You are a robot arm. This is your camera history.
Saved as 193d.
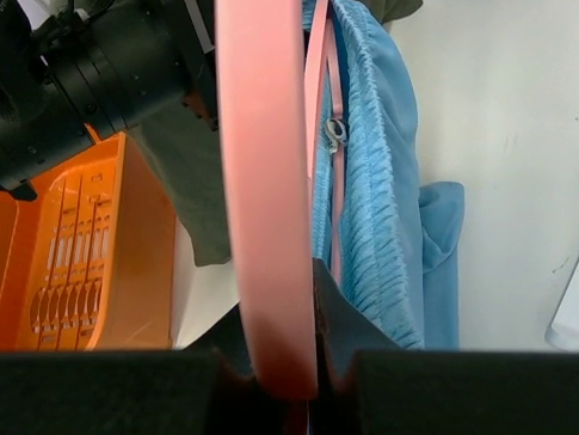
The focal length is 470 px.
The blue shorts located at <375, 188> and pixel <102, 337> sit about 359 millimetres from each other.
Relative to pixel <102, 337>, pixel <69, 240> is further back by 257 millimetres.
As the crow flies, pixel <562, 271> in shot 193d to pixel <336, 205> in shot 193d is 403 millimetres.
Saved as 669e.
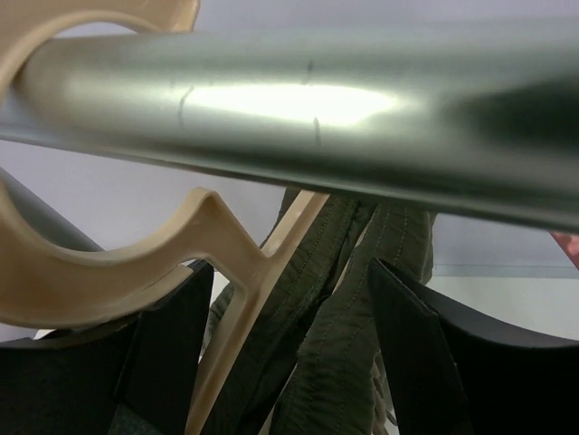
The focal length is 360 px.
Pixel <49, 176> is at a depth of 527 millimetres.
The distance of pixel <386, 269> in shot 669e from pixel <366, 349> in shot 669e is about 66 millimetres.
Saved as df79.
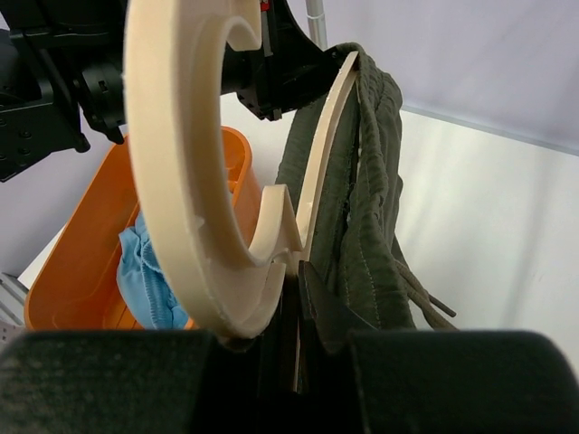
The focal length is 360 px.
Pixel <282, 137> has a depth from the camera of 775 millimetres.
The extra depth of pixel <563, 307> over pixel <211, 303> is 445 millimetres.
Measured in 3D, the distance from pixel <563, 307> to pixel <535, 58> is 379 millimetres.
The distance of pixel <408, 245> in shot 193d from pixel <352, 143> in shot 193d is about 53 millimetres.
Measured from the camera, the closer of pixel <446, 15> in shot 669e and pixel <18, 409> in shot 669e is pixel <18, 409> in shot 669e.
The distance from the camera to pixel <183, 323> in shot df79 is 563 millimetres.
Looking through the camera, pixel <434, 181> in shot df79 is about 648 millimetres away.
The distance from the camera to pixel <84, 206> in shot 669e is 591 millimetres.
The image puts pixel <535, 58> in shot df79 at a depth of 541 millimetres.
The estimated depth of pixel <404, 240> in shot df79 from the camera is 605 millimetres.
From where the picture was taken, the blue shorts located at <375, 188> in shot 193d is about 206 millimetres away.
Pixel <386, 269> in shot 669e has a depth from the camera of 126 millimetres.
